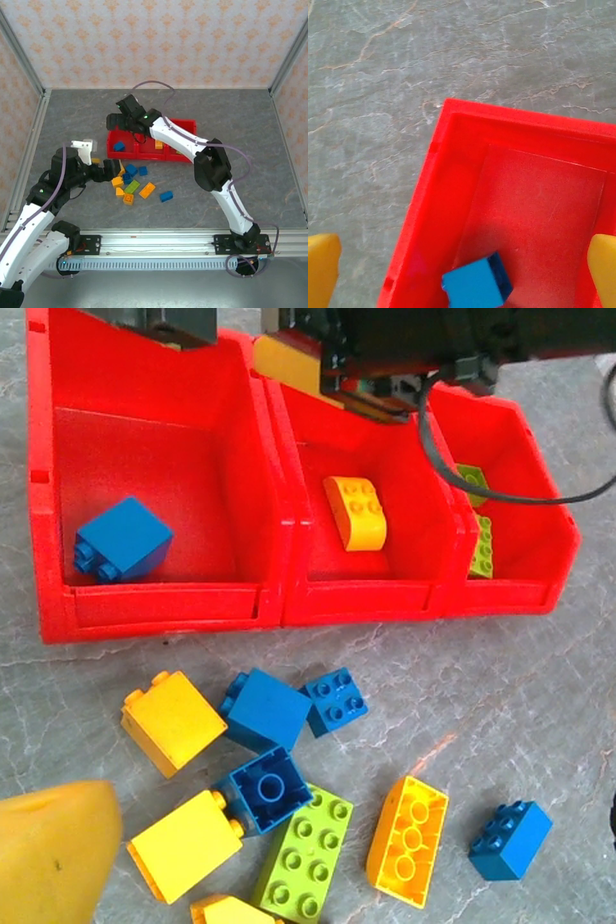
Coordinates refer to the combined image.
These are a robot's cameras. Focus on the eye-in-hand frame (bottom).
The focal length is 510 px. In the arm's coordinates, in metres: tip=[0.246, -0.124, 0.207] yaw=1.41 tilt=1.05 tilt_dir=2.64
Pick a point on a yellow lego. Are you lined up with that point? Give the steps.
Yellow lego: at (357, 512)
Going straight down, the gripper lands at: (181, 856)
Error right in the image ≈ 0.090 m
Error up in the image ≈ 0.231 m
Image right, in the arm's axes = (cos(yaw), sin(yaw)) = (cos(1.41), sin(1.41)) = (0.160, 0.987)
Image up, in the arm's axes = (-sin(yaw), cos(yaw)) = (-0.987, 0.160)
Move = error right · image right + error up · image up = 0.090 · (0.160, 0.987) + 0.231 · (-0.987, 0.160) = (-0.214, 0.126) m
New position = tip + move = (0.246, -0.124) + (-0.214, 0.126) = (0.032, 0.002) m
Distance to move = √((-0.214)² + 0.126²) = 0.248 m
Lined up (within 0.02 m)? 0.248 ≥ 0.02, so no
